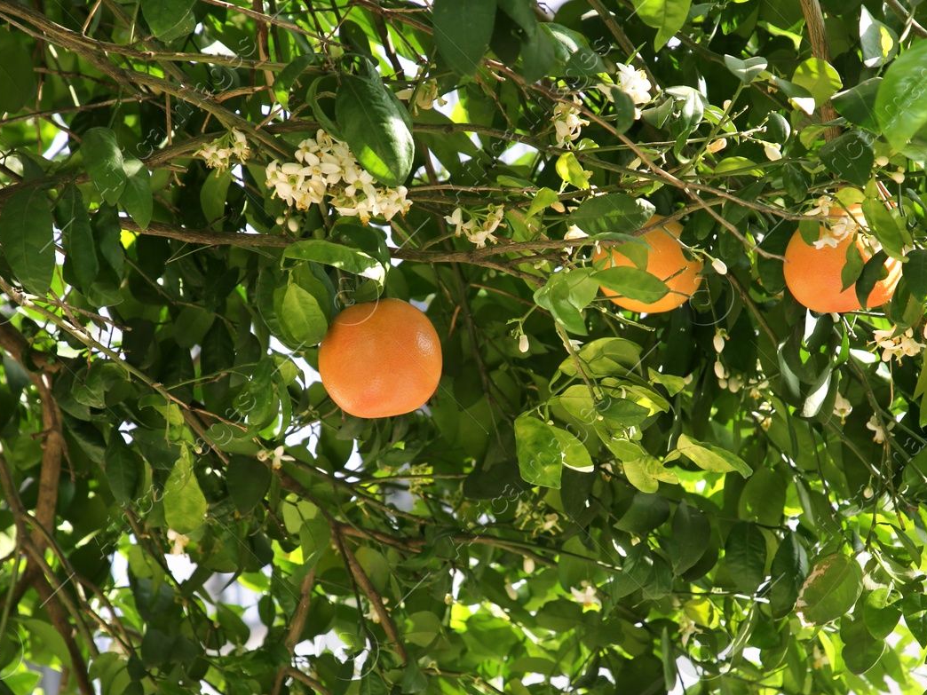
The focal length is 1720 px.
The Euclidean distance from the flower cluster at (334, 180) to the orange fruit at (381, 359) measures 0.17 m.
The physical length of the flower cluster at (334, 180) comes to roughly 0.10 m.
The estimated width of the orange fruit at (381, 359) is 0.10 m.
